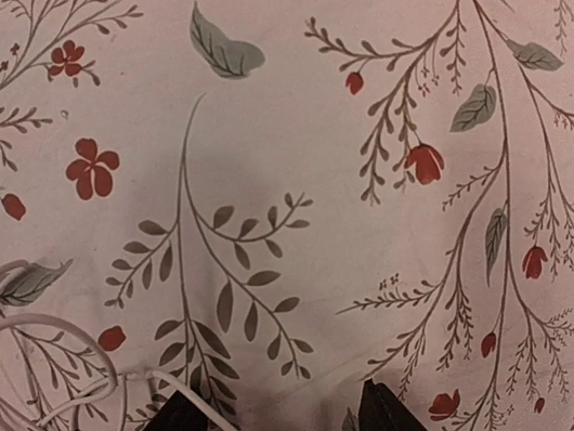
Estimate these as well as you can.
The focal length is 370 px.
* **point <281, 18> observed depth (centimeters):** 9.6
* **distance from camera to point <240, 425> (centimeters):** 9.6
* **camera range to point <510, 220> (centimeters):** 10.3
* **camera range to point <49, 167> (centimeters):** 9.0
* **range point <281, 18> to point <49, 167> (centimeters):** 7.9
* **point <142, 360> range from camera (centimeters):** 9.3
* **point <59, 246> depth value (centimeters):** 9.1
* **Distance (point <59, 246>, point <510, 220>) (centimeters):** 13.7
